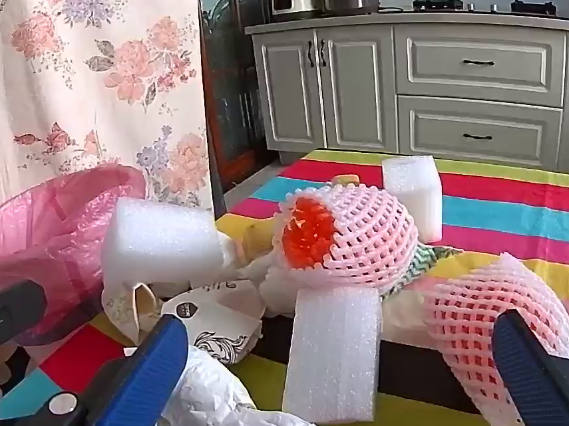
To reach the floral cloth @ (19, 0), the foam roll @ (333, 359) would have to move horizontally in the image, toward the left.
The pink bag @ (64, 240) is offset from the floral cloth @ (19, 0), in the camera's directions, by 7.9 inches right, 12.4 inches down and 3.0 inches back.
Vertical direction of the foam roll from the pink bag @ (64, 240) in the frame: down
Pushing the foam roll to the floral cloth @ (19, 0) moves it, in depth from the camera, farther
